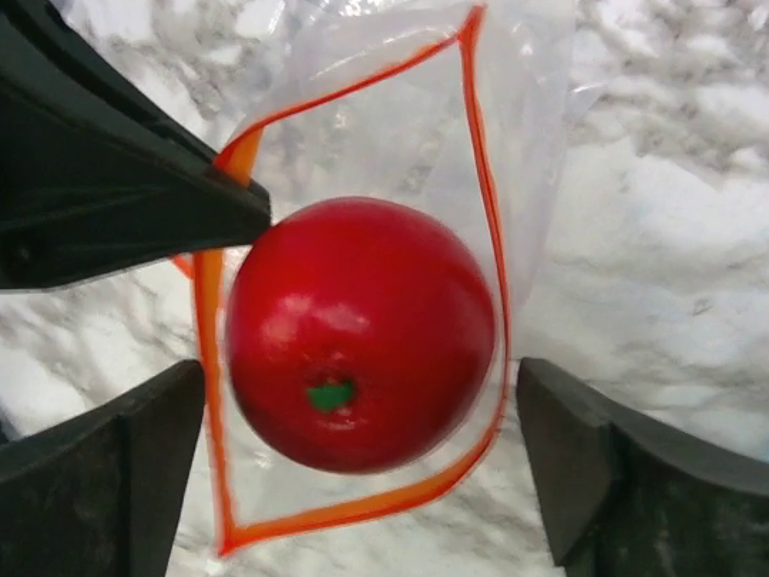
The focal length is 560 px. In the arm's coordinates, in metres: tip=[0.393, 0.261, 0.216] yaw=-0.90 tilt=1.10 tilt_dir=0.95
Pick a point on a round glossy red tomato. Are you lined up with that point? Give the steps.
Round glossy red tomato: pixel (362, 325)
Where the gripper would land if lowered vertically: (360, 367)
Error right in the image ≈ 0.008 m
Error up in the image ≈ 0.010 m
Image right, in the arm's axes = (cos(yaw), sin(yaw)) = (cos(-0.90), sin(-0.90)) = (0.622, -0.783)
Image up, in the arm's axes = (-sin(yaw), cos(yaw)) = (0.783, 0.622)
Move = error right × image right + error up × image up = 0.008 × (0.622, -0.783) + 0.010 × (0.783, 0.622) = (0.013, 0.000) m
Goal = tip + move = (0.393, 0.261) + (0.013, 0.000) = (0.406, 0.261) m
Distance to move = √(0.013² + 0.000²) = 0.013 m
Lined up (within 0.02 m)? 0.013 < 0.02, so yes
